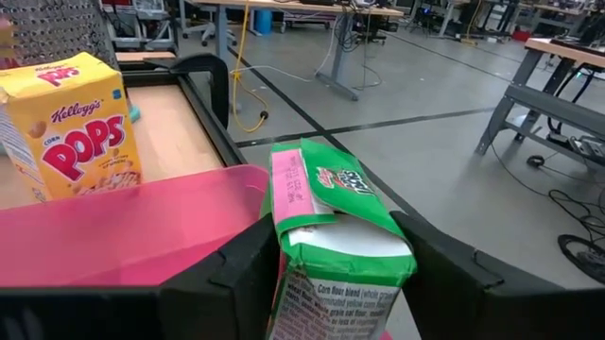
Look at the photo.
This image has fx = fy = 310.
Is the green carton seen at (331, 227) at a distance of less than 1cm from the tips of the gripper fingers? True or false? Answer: false
